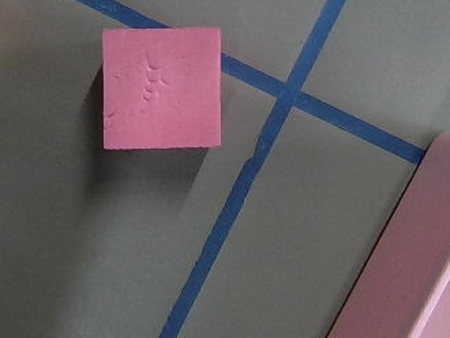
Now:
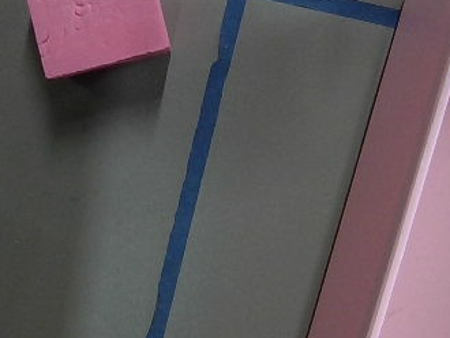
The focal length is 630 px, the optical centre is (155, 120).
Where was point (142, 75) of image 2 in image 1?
[181, 156]
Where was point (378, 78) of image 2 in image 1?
[392, 206]
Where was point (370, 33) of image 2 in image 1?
[393, 164]
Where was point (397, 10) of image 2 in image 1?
[422, 150]
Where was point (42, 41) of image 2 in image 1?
[108, 115]
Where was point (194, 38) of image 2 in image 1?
[236, 133]
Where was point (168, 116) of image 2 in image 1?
[196, 197]
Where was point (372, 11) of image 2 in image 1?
[400, 146]
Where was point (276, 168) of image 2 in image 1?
[283, 266]
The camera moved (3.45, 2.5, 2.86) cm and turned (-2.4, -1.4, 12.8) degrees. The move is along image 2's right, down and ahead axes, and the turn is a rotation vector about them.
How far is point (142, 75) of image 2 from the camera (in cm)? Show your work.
In image 1: (181, 156)
Lens distortion: small
Without the rotation = (181, 156) rotated by (2.4, 1.4, -12.8) degrees = (201, 121)
Parallax in x = 201 − 142 = 59 px
Pixels from centre = 201 − 155 = 46 px
Depth = (focal length × move right − pixels from centre × move ahead) / parallax = (630 × 3.45 − 46 × 2.86) / 59 = (2173.5 − 131.56) / 59 = 2041.94 / 59 = 34.6 cm
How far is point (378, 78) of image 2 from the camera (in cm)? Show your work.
In image 1: (392, 206)
Lens distortion: small
Without the rotation = (392, 206) rotated by (2.4, 1.4, -12.8) degrees = (419, 124)
Parallax in y = 124 − 78 = 46 px
Pixels from centre = 124 − 120 = 4 px
Depth = (focal length × move down − pixels from centre × move ahead) / parallax = (630 × 2.5 − 4 × 2.86) / 46 = (1575 − 11.44) / 46 = 1563.56 / 46 = 34.0 cm
